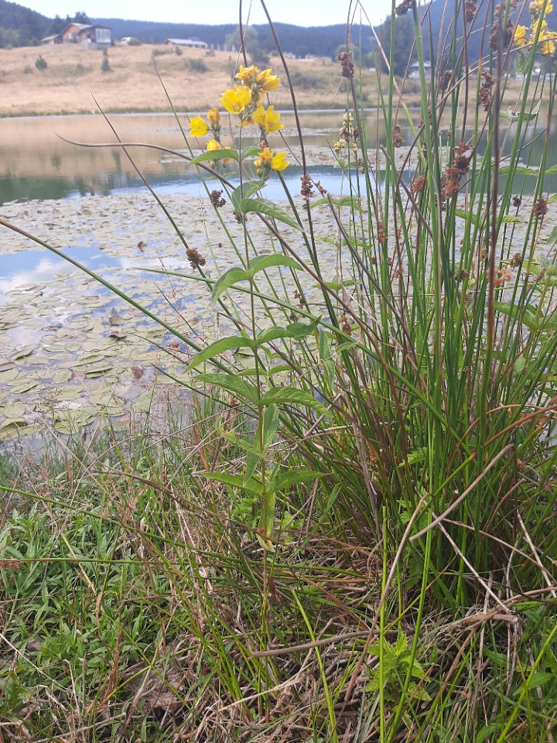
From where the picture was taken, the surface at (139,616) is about 1.266 m away.
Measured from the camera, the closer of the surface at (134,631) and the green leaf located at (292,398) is the green leaf located at (292,398).
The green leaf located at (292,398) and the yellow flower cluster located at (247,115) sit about 0.381 m from each other.
